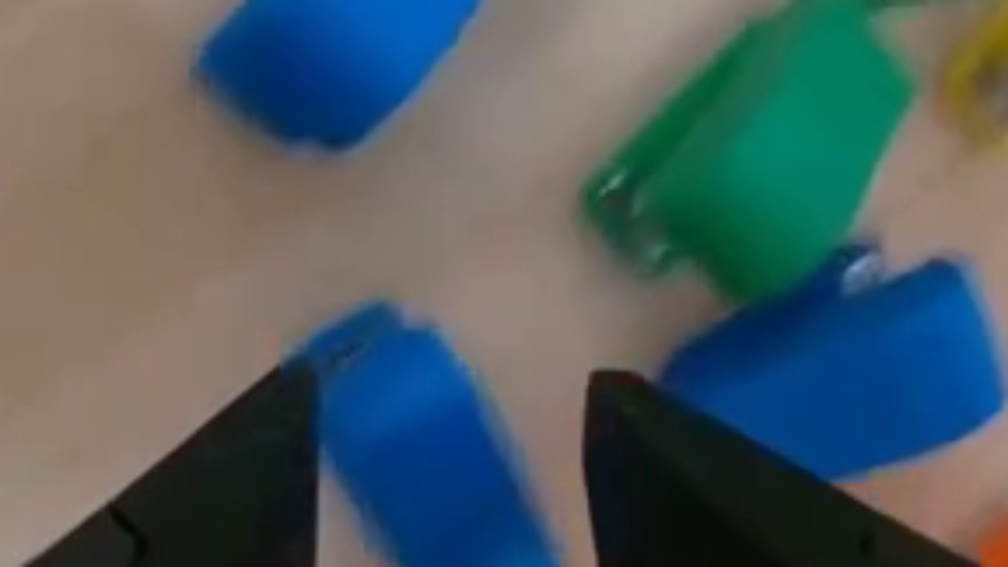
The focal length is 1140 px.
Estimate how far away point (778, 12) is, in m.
0.14
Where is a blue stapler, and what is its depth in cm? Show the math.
Pixel: (432, 477)
Edge pixels: (354, 512), (500, 429)
Size in pixels = √((500 - 354)² + (512 - 429)²) = 168 px
Real size ≈ 1.8 cm
Distance = focal length × real size / size in pixels = 1140 × 1.8 / 168 = 12.2 cm
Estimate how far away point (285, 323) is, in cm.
13.5
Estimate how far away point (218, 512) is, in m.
0.07
